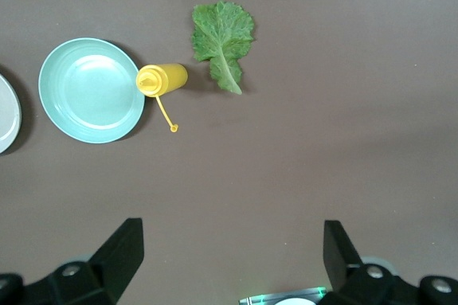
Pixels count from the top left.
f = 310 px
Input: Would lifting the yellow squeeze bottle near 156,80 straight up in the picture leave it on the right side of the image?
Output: no
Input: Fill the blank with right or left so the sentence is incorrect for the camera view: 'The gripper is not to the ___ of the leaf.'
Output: right
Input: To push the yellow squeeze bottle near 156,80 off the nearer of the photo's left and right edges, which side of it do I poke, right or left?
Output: right
